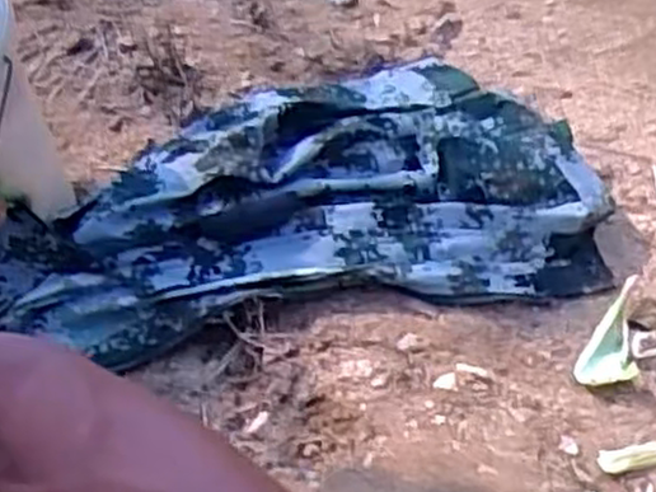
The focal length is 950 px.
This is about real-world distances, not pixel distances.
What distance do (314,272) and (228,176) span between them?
0.513 ft

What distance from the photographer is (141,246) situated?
1064 millimetres

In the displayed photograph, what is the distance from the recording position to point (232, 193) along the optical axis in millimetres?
1077

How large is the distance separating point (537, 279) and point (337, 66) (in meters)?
0.536

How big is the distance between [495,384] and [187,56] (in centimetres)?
75.7

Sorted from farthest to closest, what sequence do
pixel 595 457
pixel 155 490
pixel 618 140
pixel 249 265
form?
pixel 618 140
pixel 249 265
pixel 595 457
pixel 155 490

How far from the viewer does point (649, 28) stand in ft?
4.727

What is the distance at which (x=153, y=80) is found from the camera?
4.588ft

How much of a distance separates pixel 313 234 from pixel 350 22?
69.7cm

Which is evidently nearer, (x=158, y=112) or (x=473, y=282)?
(x=473, y=282)

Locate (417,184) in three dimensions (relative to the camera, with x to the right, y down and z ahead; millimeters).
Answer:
(108, -74, 1147)

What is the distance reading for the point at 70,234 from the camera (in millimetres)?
1058

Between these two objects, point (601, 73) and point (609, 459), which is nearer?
point (609, 459)

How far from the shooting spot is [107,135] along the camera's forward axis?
1.322m

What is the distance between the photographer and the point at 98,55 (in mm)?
1474

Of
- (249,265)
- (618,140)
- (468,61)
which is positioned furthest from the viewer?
(468,61)

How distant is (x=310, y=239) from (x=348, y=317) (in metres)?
0.101

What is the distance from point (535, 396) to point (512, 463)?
10.8cm

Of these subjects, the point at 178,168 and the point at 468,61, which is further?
the point at 468,61

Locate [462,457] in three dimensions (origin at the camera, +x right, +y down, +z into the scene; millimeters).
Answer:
(123, 194, 882)

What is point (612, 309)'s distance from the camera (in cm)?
109.1

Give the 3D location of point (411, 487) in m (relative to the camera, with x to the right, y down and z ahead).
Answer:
(0.076, 0.220, 0.875)

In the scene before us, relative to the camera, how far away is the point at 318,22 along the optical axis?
1.653m
